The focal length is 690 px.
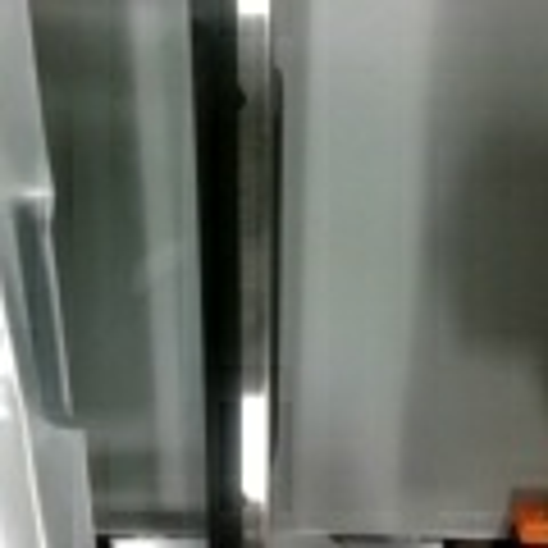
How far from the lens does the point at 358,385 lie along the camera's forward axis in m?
0.356

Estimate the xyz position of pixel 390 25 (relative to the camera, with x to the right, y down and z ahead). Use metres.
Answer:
(0.039, -0.112, 0.291)

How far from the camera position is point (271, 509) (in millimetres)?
319

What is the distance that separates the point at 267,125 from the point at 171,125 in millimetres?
54

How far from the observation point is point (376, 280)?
33.4 centimetres

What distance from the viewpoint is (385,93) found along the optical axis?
0.301 m

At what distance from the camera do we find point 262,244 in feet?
0.891

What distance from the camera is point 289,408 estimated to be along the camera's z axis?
0.363 metres

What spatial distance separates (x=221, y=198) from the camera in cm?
26.7

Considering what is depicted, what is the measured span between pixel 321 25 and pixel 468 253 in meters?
0.122

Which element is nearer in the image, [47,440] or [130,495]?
[47,440]

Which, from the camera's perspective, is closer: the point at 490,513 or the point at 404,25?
the point at 404,25

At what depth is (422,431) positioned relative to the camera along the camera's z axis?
36.3 cm

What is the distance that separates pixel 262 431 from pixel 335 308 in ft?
0.242

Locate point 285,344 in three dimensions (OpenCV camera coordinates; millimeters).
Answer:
(-6, 26, 349)

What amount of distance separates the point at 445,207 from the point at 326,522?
190mm

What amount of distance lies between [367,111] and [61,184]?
0.452ft

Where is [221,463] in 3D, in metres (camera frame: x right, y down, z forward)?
(-0.034, 0.077, 0.311)

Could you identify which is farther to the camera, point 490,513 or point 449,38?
point 490,513

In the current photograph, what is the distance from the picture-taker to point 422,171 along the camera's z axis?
0.313 metres
